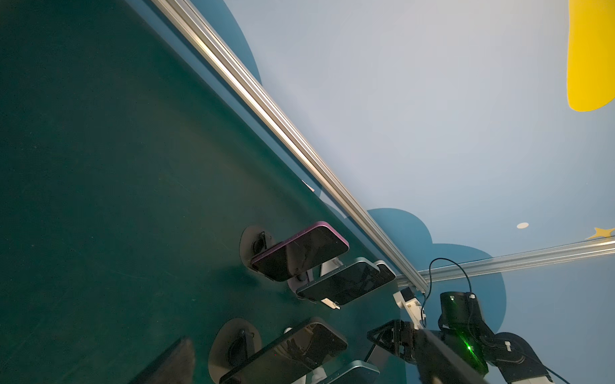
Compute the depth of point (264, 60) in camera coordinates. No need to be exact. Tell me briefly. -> Approximately 16 inches.
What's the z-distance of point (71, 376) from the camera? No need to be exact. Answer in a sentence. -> I'd say 7 inches.
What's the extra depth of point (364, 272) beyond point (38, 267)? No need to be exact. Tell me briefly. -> Roughly 7 inches farther from the camera.
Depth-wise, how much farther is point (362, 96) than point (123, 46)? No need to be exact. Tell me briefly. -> Looks like 4 inches.
